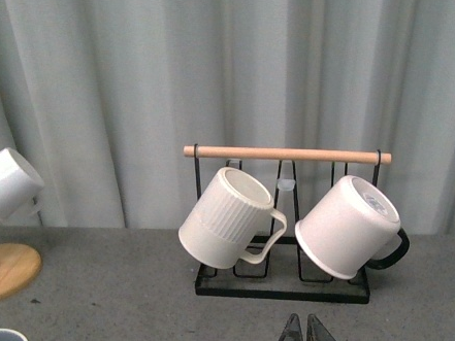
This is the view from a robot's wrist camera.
Could you tell me the width of the smooth white mug at 355,219? Measure in cm. 11.0
If I'm looking through this camera, how far away is the cup at 218,232? Measure in cm. 46.1
